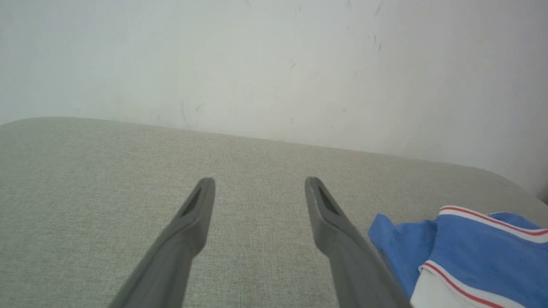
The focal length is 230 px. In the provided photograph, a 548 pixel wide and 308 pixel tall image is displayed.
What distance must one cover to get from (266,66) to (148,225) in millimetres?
411

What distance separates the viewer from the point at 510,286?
18.2cm

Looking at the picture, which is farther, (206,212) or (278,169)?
(278,169)

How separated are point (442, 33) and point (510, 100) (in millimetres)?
319

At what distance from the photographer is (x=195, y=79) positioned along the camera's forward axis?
0.520 m

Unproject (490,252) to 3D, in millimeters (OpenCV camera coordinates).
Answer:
(206, 93, 210)

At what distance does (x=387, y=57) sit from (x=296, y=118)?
24.2 cm

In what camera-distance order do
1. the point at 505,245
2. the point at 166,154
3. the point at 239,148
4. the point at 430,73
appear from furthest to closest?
the point at 430,73, the point at 239,148, the point at 166,154, the point at 505,245

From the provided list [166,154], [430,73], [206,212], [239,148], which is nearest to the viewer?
[206,212]

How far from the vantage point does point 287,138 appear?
2.029 ft

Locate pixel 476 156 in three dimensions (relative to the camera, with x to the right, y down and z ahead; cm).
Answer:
(62.8, 0.7, 71.4)

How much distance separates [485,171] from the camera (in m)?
0.526

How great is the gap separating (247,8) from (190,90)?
209mm

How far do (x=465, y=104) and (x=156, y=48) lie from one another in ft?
2.516

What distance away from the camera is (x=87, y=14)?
43.5 centimetres

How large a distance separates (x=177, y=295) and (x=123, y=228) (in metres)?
0.192

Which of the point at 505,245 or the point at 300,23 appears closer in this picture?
the point at 505,245

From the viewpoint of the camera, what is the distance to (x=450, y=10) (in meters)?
0.492

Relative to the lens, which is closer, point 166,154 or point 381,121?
point 166,154

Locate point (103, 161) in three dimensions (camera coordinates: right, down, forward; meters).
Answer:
(-0.223, 0.010, 0.294)

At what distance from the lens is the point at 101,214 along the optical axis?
221mm

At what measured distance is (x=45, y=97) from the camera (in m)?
0.508

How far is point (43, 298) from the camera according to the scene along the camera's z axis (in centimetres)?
15.3
